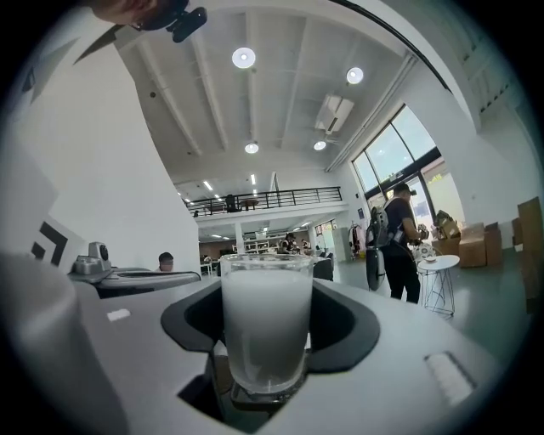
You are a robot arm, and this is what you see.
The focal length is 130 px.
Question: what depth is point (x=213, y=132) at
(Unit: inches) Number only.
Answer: 180.3

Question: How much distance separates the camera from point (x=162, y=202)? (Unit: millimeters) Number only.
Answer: 1878

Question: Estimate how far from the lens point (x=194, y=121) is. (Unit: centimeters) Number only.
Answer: 384.2

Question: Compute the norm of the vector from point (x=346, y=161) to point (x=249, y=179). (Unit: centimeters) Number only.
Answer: 521.3

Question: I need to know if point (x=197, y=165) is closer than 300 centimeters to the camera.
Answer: nope

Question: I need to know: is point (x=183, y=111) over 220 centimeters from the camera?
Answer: yep

